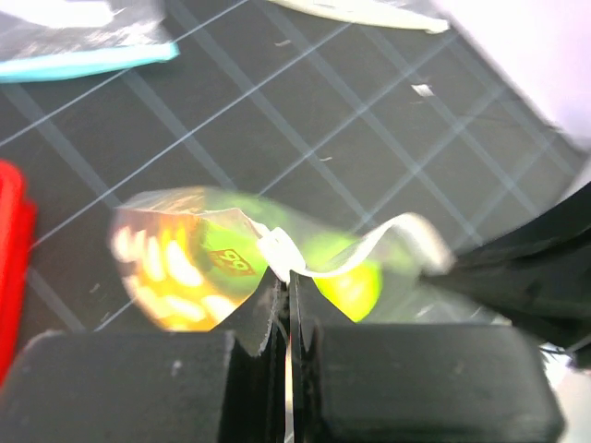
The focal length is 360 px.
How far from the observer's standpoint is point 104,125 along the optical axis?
407 millimetres

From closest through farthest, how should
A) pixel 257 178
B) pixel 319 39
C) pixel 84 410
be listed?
pixel 84 410, pixel 257 178, pixel 319 39

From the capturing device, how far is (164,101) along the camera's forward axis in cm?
42.9

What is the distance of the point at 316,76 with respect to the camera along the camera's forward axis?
0.486 m

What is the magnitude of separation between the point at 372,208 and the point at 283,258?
35.1 centimetres

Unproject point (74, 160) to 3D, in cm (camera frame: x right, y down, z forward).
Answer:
(-24.2, -6.9, 39.1)

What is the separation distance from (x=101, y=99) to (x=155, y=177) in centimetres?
11.2

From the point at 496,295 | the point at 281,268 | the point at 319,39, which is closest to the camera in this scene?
the point at 281,268

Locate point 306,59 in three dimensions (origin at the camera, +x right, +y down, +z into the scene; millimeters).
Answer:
(13, -221, 488)

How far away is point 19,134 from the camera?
38.4cm

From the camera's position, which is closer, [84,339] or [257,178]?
[84,339]

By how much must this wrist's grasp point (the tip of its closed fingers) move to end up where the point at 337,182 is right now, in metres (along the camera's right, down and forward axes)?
(0.055, -0.070, 0.309)

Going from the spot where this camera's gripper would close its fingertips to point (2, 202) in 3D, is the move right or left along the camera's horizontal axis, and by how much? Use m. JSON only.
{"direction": "left", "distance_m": 0.240}

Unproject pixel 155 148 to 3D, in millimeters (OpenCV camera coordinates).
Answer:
(-162, -86, 415)

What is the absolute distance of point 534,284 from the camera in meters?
0.144

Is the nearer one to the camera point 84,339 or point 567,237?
point 84,339

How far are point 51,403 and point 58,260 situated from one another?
0.404m

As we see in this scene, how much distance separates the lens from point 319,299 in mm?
98

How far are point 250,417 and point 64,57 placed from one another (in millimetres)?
473

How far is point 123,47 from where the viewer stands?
41.1 centimetres

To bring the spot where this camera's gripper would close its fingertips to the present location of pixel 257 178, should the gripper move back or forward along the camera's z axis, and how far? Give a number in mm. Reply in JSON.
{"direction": "forward", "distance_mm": 286}

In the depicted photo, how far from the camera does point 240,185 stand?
1.405ft

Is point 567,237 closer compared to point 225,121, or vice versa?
point 567,237

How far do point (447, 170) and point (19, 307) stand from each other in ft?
1.727

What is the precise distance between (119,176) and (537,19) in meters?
0.627

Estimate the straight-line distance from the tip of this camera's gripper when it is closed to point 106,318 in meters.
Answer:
0.298

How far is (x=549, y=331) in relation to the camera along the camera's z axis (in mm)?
165
